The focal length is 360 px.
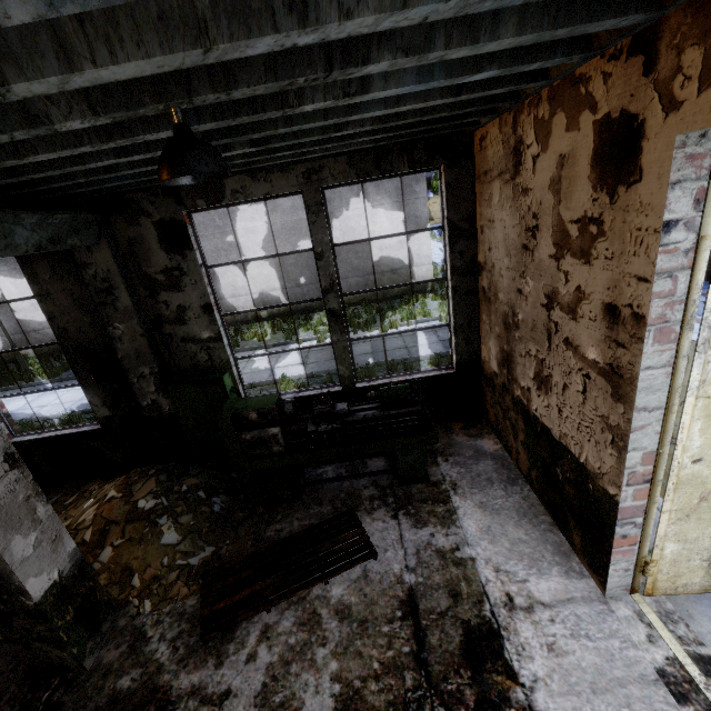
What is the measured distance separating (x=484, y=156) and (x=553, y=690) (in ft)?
18.1

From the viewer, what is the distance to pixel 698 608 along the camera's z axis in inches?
131

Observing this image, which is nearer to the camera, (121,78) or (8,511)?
(121,78)

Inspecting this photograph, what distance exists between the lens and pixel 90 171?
3.42 metres

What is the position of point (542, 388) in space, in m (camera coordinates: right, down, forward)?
(2.11, 0.37, 4.01)

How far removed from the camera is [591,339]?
9.87 ft

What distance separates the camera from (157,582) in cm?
436

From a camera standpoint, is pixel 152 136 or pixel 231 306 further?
pixel 231 306

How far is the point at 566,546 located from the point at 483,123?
196 inches

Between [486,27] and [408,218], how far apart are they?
43.7 feet

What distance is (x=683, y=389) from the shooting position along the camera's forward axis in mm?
3727

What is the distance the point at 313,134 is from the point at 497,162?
2264 millimetres

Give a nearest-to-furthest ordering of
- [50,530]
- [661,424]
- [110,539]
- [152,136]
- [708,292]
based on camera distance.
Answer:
[708,292], [152,136], [661,424], [50,530], [110,539]

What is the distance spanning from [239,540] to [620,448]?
4495 mm

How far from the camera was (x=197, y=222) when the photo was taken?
14336 mm

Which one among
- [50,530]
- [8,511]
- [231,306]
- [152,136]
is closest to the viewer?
[152,136]

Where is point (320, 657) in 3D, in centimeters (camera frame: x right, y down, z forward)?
(-33, 285, 336)

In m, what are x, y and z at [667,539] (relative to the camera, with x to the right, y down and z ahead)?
(2.70, 1.59, 3.08)

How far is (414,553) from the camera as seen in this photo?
418cm

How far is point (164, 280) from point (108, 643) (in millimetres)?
4498

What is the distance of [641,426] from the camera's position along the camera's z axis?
2701 mm

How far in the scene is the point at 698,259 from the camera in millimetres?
2229

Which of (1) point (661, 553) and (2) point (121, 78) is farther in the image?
(1) point (661, 553)
